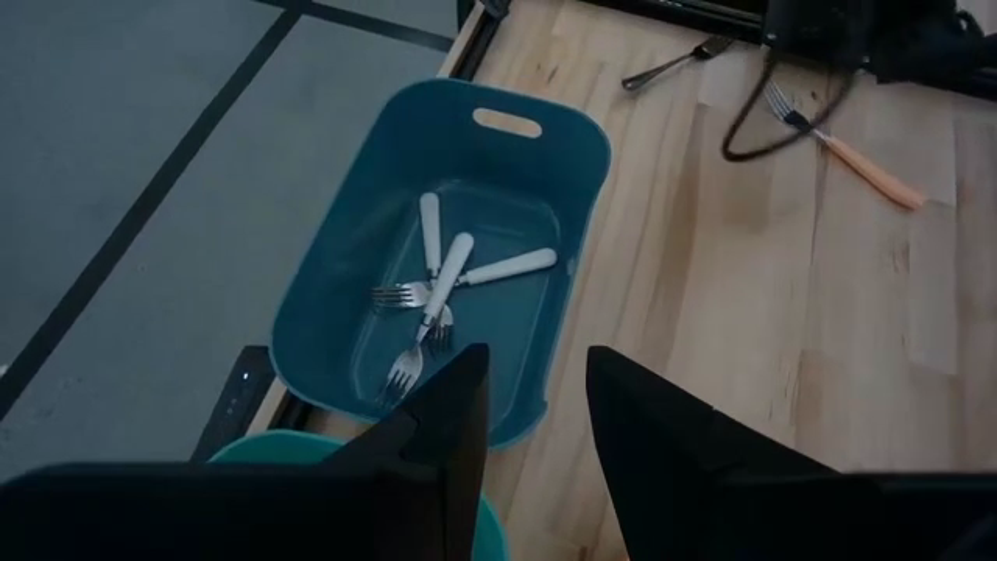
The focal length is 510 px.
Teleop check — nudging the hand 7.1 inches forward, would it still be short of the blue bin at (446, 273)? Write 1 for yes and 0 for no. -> 1
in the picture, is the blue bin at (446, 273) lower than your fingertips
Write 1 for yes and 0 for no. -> 0
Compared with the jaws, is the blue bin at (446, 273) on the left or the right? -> left
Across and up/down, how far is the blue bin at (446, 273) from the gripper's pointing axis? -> 2.4 inches to the left, 3.5 inches down
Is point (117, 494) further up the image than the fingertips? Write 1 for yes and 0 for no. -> 0
